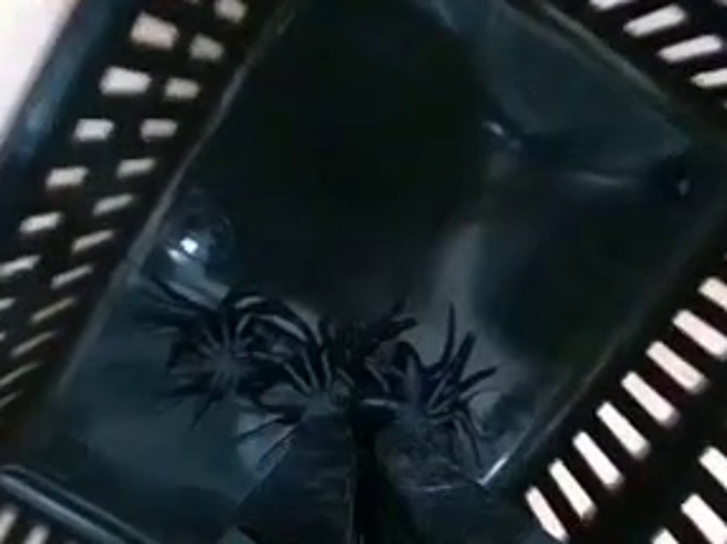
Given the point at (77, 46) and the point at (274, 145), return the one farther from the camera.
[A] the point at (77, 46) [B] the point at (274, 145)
B
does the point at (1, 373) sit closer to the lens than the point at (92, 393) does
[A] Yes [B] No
A
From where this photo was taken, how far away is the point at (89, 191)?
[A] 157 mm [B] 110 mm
B
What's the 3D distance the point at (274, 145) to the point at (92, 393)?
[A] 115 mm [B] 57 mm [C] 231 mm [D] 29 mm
B
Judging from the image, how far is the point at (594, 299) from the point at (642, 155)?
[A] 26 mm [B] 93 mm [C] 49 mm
A
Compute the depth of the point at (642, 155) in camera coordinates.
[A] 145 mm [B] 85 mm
A
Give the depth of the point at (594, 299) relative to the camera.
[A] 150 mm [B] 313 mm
A
